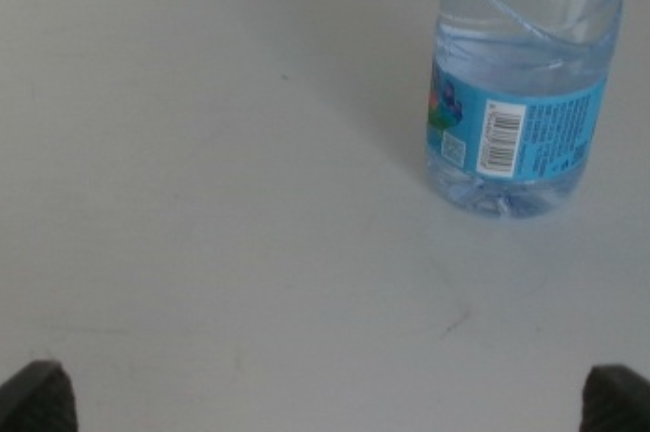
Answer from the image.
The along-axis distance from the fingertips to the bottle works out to 195 millimetres.
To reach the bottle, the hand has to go right.
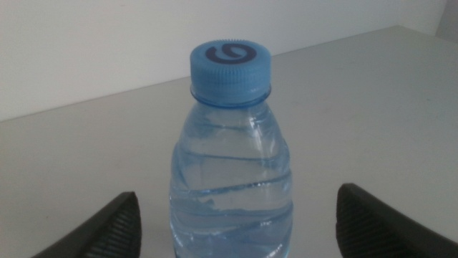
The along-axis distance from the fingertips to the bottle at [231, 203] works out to 145 millimetres.
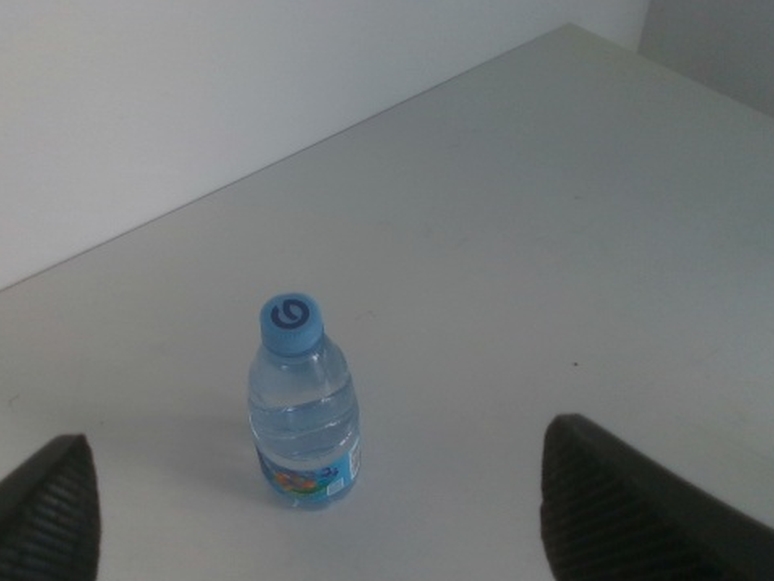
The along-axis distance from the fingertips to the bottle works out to 244 millimetres.
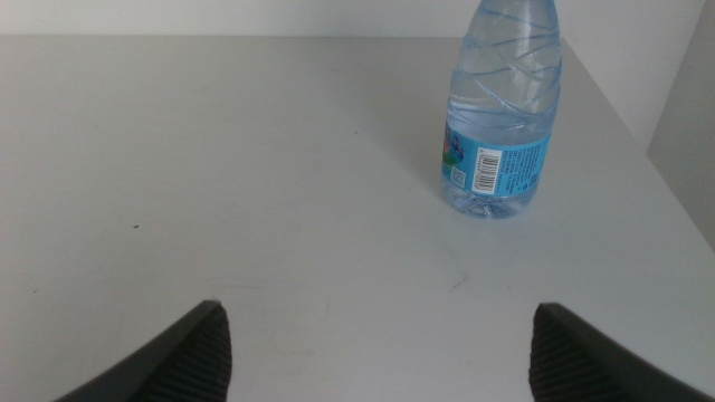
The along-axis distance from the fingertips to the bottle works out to 192 millimetres.
